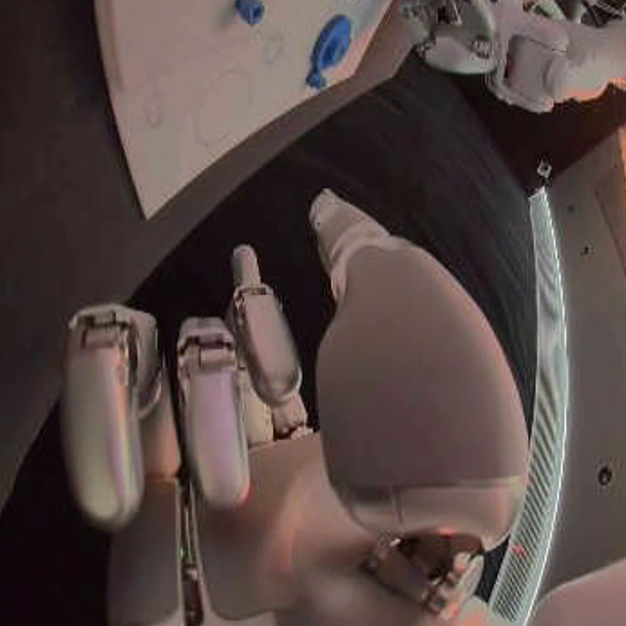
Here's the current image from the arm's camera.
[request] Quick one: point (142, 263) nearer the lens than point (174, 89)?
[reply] no
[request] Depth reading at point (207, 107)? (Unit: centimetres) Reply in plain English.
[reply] Approximately 15.5 cm.
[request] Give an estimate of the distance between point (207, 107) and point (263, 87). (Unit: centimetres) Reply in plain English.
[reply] Roughly 7.2 cm.
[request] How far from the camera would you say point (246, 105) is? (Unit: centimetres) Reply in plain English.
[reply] I'd say 19.7 cm.
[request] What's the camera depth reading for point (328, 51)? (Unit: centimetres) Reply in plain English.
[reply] It's about 21.5 cm away.
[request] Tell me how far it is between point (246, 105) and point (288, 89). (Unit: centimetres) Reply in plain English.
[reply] 7.0 cm
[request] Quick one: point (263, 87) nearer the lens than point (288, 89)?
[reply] yes
